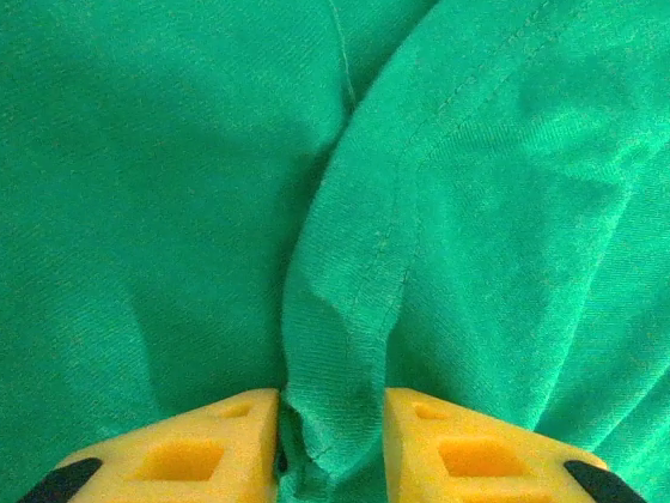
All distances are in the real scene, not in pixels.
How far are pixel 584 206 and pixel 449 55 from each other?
0.047 metres

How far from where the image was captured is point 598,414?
128 mm

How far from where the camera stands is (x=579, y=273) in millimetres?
110

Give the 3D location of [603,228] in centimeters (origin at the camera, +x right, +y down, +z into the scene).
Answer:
(6.3, -0.6, 11.1)

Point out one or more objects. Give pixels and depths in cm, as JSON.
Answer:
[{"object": "green t-shirt", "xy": [499, 189], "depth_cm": 10.6}]

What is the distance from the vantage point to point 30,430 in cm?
8.1

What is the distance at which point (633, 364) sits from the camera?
132mm

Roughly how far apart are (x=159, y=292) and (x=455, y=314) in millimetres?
59

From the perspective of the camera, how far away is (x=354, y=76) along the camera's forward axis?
0.311 feet

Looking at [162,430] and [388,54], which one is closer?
[162,430]

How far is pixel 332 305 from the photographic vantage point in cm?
9.0

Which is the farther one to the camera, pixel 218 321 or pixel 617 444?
pixel 617 444

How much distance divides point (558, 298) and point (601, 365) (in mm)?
36

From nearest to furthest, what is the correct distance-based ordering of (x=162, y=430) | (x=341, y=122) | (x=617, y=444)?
(x=162, y=430), (x=341, y=122), (x=617, y=444)

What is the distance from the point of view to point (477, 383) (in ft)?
0.329

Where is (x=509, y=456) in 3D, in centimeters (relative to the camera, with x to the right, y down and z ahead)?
(2.5, 3.0, 7.0)

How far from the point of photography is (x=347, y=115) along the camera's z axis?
0.309ft

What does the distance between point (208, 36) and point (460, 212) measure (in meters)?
0.062
